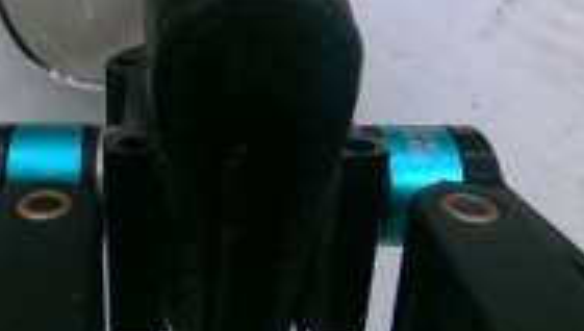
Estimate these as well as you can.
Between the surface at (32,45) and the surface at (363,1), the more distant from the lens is the surface at (363,1).
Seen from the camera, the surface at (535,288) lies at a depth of 71 mm.
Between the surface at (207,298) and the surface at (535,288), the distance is 34 mm.
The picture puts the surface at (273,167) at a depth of 73 mm.
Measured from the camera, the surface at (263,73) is 67 mm away.
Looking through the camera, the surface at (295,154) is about 73 mm away.
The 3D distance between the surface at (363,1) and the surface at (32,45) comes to 155 mm.
